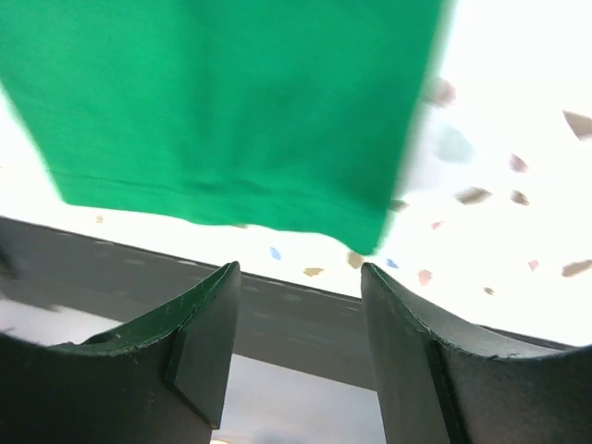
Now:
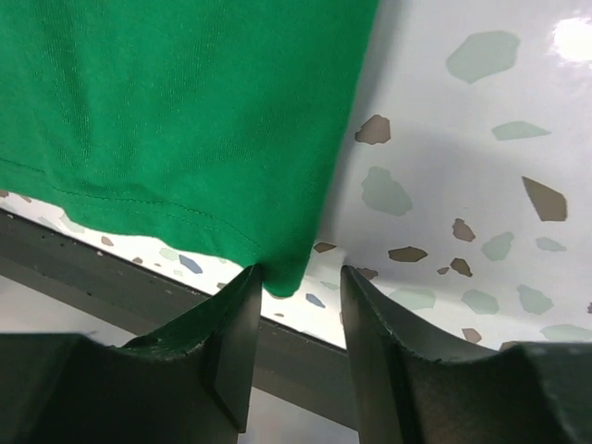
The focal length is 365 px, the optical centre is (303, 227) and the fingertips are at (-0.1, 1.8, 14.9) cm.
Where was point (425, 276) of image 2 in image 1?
[488, 212]
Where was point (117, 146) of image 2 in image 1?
[234, 146]
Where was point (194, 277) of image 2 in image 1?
[275, 265]
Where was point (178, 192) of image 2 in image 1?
[281, 180]
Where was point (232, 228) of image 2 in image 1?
[327, 201]
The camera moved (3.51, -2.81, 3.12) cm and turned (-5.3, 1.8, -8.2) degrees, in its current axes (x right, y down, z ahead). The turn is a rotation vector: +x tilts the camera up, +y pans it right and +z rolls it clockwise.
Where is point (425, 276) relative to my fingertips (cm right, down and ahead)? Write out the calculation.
Same point in image 1: (488, 212)
Lens distortion: small
Corrected for the turn = (488, 212) rotated by (5.3, -1.8, 8.2) degrees = (477, 204)
Shift in y = 204 - 276 = -72 px
Pixels from centre = 204 - 227 = -23 px
Depth = (focal length * move down - pixels from centre * move ahead) / shift = (365 * (-2.81) - (-23) * 3.12) / (-72) = (-1025.65 - (-71.76)) / (-72) = -953.89 / (-72) = 13.2 cm
Right of the camera = (x - centre x) * depth / focal length = (425 - 303) * 13.2 / 365 = 4.4 cm
Down from the camera = (y - centre y) * depth / focal length = (276 - 227) * 13.2 / 365 = 1.8 cm
Offset = (right, down, depth) - fingertips = (4.4, 1.8, 13.2) - (-0.1, 1.8, 14.9) = (4.5, 0.0, -1.7) cm
Between the fingers? maybe
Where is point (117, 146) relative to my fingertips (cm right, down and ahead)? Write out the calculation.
Same point in image 1: (234, 146)
Lens distortion: small
Corrected for the turn = (234, 146) rotated by (5.3, -1.8, 8.2) degrees = (235, 99)
Shift in x = 235 - 117 = 118 px
Pixels from centre = 235 - 303 = -68 px
Depth = (focal length * move right - pixels from centre * move ahead) / shift = (365 * 3.51 - (-68) * 3.12) / 118 = (1281.15 - (-212.16)) / 118 = 1493.31 / 118 = 12.7 cm
Right of the camera = (x - centre x) * depth / focal length = (117 - 303) * 12.7 / 365 = -6.5 cm
Down from the camera = (y - centre y) * depth / focal length = (146 - 227) * 12.7 / 365 = -2.8 cm
Offset = (right, down, depth) - fingertips = (-6.5, -2.8, 12.7) - (-0.1, 1.8, 14.9) = (-6.4, -4.6, -2.2) cm
Between the fingers? no
